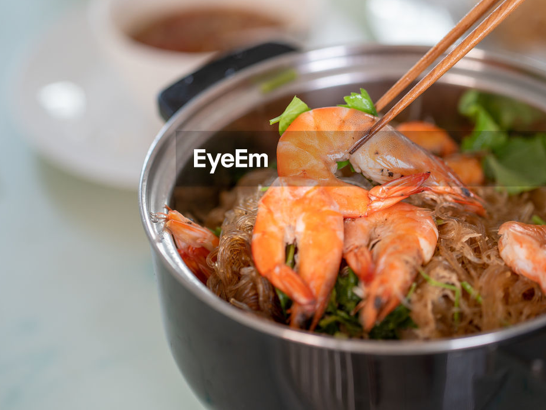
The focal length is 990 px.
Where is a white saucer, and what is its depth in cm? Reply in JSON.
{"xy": [96, 102], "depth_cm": 48.8}
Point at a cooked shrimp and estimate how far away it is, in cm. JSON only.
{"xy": [371, 159], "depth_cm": 29.8}
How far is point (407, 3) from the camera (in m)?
0.517
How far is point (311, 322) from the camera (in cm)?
27.6
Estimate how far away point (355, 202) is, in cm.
28.7
